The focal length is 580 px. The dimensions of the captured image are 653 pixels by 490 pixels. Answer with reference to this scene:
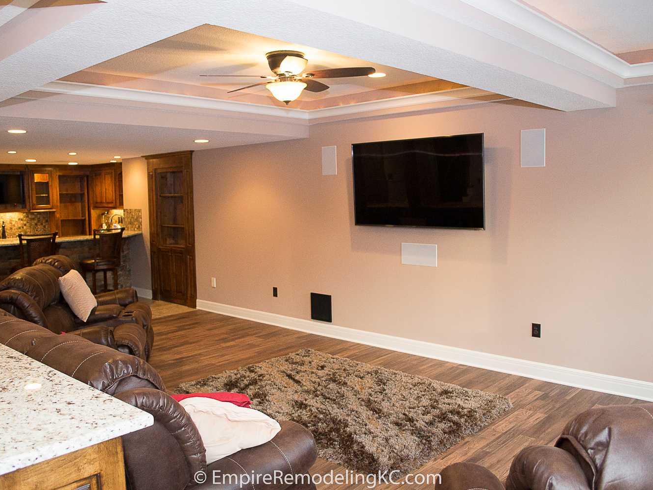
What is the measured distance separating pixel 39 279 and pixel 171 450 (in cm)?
298

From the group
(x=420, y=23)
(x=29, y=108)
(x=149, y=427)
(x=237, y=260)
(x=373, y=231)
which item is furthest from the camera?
(x=237, y=260)

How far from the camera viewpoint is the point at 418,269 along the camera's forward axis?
5609 millimetres

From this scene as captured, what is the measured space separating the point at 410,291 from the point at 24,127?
3.77 meters

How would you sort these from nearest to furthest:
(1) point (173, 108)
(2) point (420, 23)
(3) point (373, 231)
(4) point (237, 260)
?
(2) point (420, 23) < (1) point (173, 108) < (3) point (373, 231) < (4) point (237, 260)

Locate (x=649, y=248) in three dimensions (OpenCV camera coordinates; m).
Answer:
(2.39, 0.02, 4.32)

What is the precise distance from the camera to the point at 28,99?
417 cm

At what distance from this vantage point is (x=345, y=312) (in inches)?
247

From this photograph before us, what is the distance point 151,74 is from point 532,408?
4.00 m

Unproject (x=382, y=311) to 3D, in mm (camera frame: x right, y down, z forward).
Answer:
(578, 687, 5956)

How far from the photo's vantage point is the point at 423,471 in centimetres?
333

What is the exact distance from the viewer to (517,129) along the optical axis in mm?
4879

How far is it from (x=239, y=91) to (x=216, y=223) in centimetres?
243

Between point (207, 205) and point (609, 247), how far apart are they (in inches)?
197

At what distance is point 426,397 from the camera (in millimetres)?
4388

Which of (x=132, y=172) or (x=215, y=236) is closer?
(x=215, y=236)

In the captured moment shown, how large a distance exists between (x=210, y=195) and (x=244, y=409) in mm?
5547

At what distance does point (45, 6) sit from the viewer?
2.14m

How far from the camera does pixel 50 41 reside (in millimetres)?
2225

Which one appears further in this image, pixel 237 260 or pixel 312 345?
pixel 237 260

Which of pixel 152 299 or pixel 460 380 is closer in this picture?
pixel 460 380

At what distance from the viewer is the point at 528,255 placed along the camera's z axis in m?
4.90

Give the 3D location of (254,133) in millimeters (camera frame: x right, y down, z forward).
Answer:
(-731, -1135, 5856)
